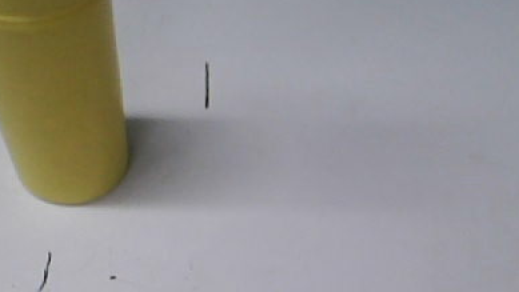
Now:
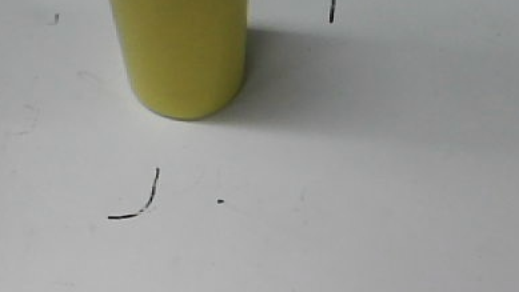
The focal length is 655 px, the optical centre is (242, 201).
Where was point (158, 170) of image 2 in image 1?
[50, 254]
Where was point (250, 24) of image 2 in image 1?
[128, 115]
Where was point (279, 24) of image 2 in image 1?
[158, 112]
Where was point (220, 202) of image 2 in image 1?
[113, 278]
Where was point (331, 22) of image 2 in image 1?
[207, 107]
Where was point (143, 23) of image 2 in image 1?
[21, 119]
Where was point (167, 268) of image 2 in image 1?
out of view
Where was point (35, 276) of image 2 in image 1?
out of view
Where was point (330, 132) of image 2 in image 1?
[211, 205]
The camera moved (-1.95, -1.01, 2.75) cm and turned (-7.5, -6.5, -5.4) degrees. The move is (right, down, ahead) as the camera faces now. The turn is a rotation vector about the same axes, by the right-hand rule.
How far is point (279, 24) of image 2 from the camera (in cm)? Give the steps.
In image 1: (158, 112)
Lens distortion: small
Corrected for the turn = (158, 112) rotated by (7.5, 6.5, 5.4) degrees = (244, 19)
Shift in x = 244 - 279 = -35 px
Pixels from centre = 244 - 242 = 2 px
Depth = (focal length * move right - pixels from centre * move ahead) / shift = (655 * (-1.95) - 2 * 2.75) / (-35) = (-1277.25 - 5.5) / (-35) = -1282.75 / (-35) = 36.6 cm
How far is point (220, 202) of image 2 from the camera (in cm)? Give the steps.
In image 1: (113, 278)
Lens distortion: small
Corrected for the turn = (113, 278) rotated by (7.5, 6.5, 5.4) degrees = (187, 183)
Shift in x = 187 - 220 = -33 px
Pixels from centre = 187 - 242 = -55 px
Depth = (focal length * move right - pixels from centre * move ahead) / shift = (655 * (-1.95) - (-55) * 2.75) / (-33) = (-1277.25 - (-151.25)) / (-33) = -1126 / (-33) = 34.1 cm
